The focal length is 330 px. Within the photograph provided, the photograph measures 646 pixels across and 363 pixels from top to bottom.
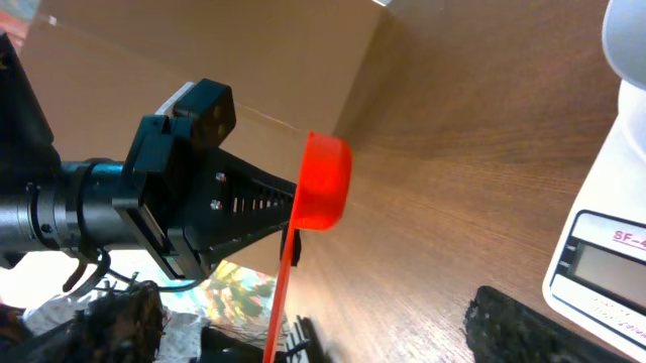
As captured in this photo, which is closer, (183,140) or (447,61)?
(183,140)

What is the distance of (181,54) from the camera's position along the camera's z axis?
0.831m

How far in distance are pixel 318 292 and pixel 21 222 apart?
470 millimetres

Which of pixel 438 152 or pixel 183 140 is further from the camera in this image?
pixel 438 152

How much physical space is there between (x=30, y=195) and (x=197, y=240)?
9.4cm

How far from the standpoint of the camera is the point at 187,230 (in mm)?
179

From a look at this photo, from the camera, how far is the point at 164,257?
0.194 metres

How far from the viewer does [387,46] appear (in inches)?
29.37

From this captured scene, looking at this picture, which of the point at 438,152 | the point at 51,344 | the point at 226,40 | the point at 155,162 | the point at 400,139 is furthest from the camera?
the point at 226,40

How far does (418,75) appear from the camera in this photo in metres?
0.537

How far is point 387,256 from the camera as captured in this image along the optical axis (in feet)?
1.373

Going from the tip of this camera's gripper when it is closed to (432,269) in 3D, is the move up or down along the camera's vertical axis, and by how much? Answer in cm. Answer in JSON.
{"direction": "down", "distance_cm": 5.5}

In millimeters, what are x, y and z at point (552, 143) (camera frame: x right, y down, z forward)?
(183, -29, 256)

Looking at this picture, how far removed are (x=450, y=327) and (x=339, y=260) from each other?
0.920 ft

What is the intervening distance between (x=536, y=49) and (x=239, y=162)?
0.298 metres

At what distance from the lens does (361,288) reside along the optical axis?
446mm

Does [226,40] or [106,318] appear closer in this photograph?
[106,318]

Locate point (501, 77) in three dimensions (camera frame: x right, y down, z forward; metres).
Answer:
(0.190, -0.109, 0.342)

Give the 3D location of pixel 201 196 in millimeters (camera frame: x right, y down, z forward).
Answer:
(-70, 9, 193)

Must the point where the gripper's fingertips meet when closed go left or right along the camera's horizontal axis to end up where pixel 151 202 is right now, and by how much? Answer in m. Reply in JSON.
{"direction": "left", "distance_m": 0.087}

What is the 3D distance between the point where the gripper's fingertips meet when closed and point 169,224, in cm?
11.8

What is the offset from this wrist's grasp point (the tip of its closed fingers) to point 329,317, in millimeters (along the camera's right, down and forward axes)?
(15, 176, 412)

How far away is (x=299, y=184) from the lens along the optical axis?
172 mm

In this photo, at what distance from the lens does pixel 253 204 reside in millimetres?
222

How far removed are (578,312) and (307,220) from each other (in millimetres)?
161

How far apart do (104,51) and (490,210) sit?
920 mm

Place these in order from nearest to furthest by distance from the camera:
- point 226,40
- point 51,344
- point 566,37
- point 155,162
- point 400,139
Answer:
point 51,344 < point 155,162 < point 566,37 < point 400,139 < point 226,40
